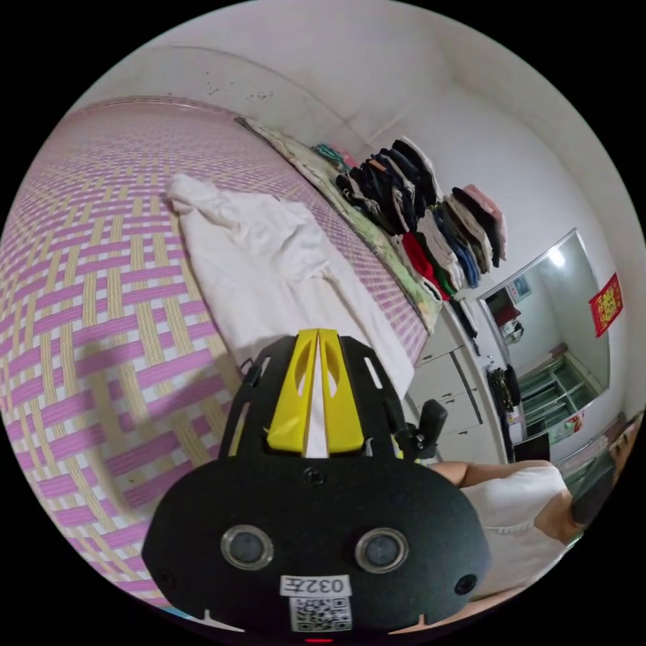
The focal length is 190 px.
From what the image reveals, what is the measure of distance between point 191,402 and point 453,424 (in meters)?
2.067

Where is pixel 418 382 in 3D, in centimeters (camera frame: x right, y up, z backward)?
(85.7, -48.0, -158.6)

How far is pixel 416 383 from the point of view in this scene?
1594 mm

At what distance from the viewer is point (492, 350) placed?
4.608 ft

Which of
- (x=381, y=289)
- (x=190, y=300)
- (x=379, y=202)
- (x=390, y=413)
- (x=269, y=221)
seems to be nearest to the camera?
(x=390, y=413)

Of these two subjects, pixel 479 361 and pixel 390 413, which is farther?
pixel 479 361

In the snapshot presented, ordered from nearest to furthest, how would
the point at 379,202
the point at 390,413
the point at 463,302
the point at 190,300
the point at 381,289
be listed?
the point at 390,413, the point at 190,300, the point at 381,289, the point at 379,202, the point at 463,302

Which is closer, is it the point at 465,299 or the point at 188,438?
the point at 188,438

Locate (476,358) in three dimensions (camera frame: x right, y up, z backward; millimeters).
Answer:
(1281, -236, -1295)

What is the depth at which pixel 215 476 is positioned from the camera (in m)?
0.042

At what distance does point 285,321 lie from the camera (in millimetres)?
199

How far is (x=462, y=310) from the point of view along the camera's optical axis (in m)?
1.340

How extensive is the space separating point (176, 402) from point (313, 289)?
0.700ft

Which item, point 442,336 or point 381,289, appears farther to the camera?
point 442,336

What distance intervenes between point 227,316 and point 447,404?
189.0cm

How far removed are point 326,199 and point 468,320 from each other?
4.724 feet

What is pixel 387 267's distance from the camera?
0.638m

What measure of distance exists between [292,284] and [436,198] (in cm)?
104.1

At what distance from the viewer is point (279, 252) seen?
24.5cm

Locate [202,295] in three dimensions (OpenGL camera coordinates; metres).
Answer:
(-0.119, 0.034, -0.159)

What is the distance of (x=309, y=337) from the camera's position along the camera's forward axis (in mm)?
114

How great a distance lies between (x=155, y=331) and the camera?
115 millimetres

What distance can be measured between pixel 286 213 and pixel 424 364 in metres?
1.621
